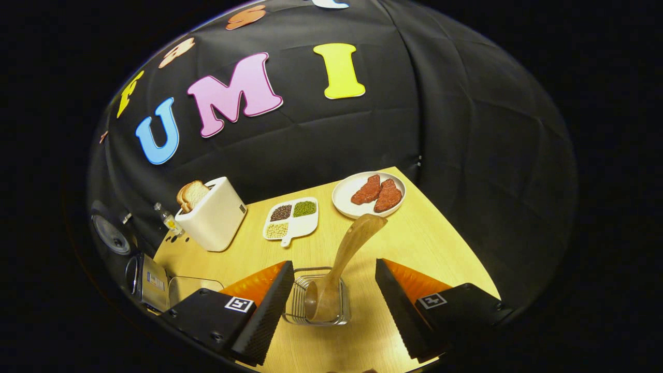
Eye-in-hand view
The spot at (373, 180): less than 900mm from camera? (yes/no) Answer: yes
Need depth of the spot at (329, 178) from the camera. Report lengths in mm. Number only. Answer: 694
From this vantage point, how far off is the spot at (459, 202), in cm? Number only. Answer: 63.2
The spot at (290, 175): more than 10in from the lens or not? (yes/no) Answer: yes
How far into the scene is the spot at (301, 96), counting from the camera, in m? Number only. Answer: 0.499
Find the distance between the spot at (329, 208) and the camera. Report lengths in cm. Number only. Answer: 45.6
